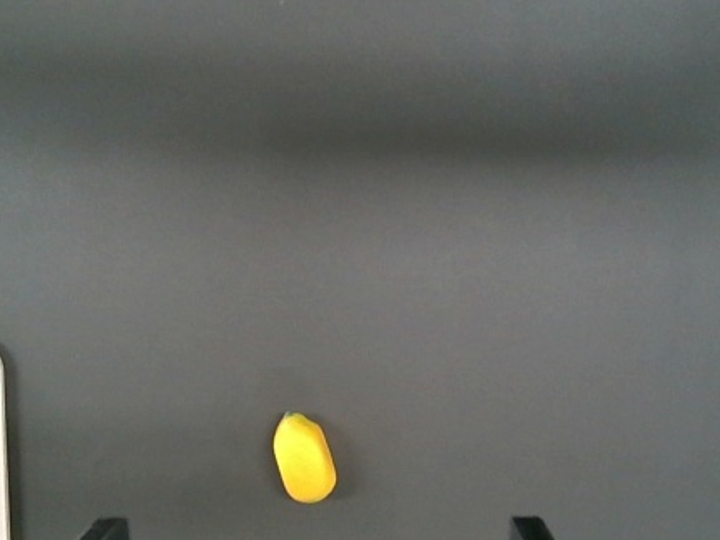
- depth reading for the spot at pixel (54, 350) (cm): 60.5
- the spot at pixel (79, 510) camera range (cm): 63.1
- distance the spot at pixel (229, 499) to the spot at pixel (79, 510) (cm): 15.2
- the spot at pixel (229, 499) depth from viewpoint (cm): 61.0
